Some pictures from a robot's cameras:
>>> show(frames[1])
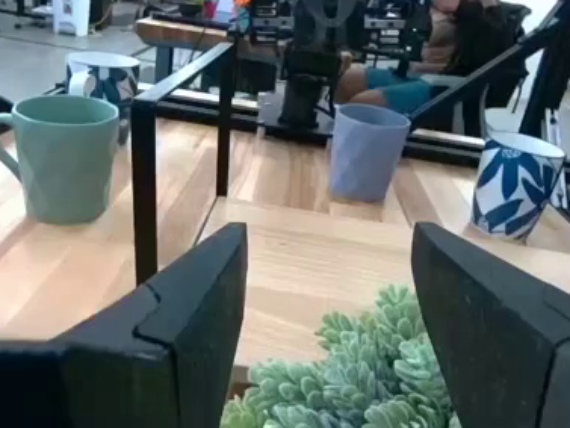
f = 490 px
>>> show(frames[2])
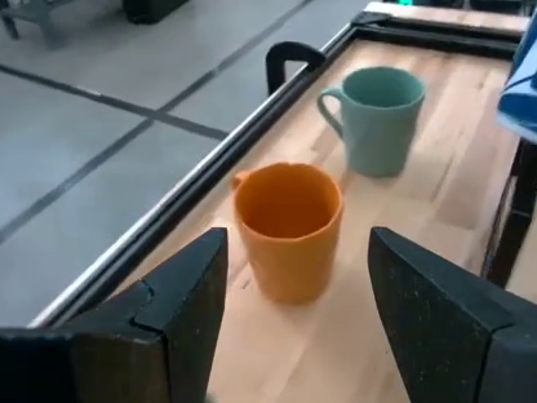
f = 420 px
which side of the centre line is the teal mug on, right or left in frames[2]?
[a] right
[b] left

[a]

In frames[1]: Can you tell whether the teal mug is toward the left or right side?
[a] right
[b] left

[b]

